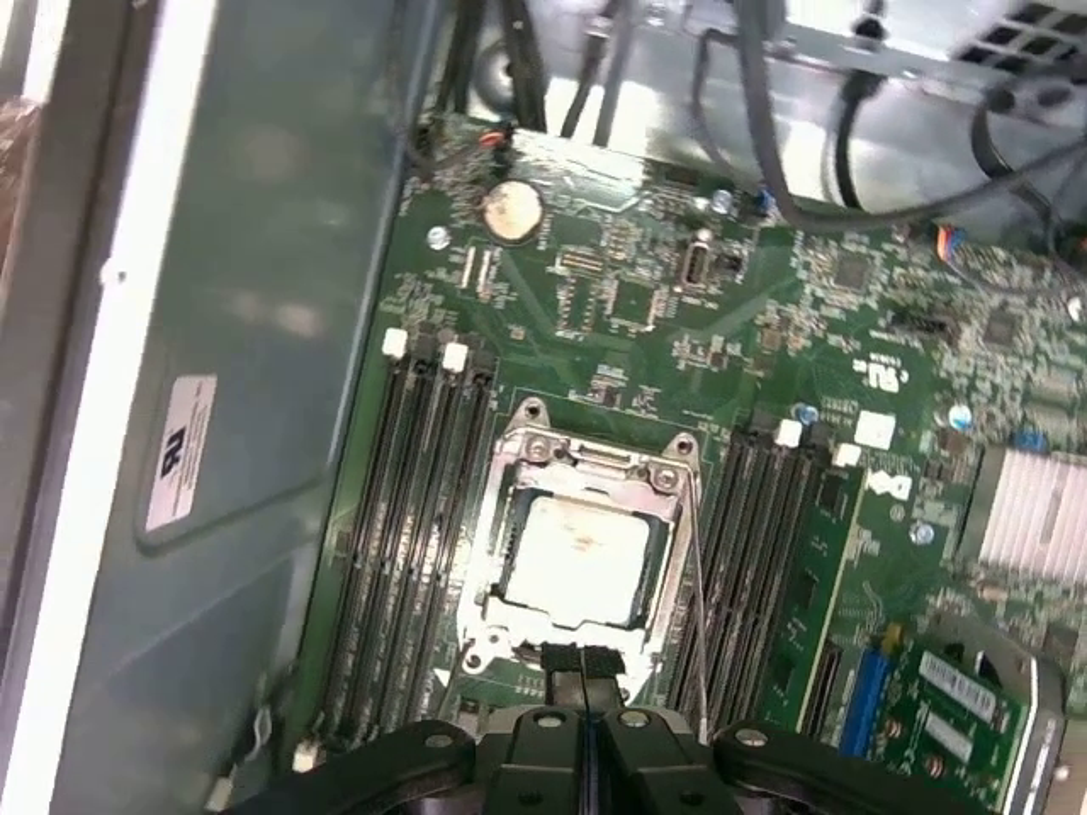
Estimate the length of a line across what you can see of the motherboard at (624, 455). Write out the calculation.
Physical size ≈ 26.3 cm
Opposite edges: (349, 431), (1073, 496)
Apparent size = sqrt((1073 - 349)^2 + (496 - 431)^2) = 727 px
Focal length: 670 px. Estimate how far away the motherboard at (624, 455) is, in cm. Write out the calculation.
Distance from the camera = focal length * physical size / apparent size = 670 * 26.3 / 727 = 24.2 cm
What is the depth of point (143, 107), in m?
0.092
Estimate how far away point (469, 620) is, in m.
0.247
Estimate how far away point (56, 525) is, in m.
0.094
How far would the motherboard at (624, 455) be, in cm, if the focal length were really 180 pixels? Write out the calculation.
Distance from the camera = focal length * physical size / apparent size = 180 * 26.3 / 727 = 6.5 cm
